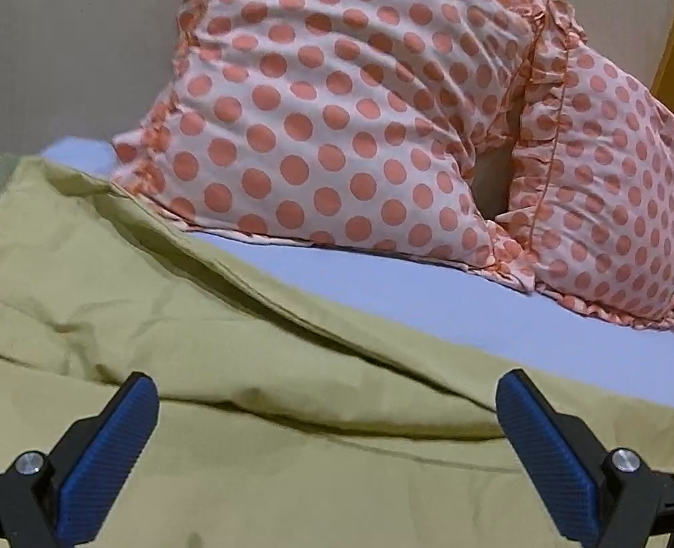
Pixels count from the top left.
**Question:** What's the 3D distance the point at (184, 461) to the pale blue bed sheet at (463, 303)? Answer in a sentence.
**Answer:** The estimated distance from the pale blue bed sheet at (463, 303) to the point at (184, 461) is 319 mm.

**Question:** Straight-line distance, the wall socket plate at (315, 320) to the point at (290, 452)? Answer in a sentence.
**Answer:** I can't tell, because I don't see any wall socket plate.

